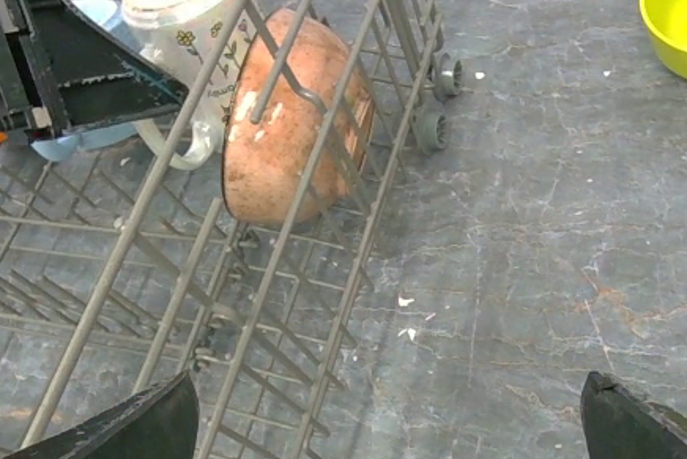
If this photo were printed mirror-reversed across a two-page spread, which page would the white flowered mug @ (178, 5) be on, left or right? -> Right.
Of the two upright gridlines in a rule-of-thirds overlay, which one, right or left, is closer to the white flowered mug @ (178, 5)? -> Left.
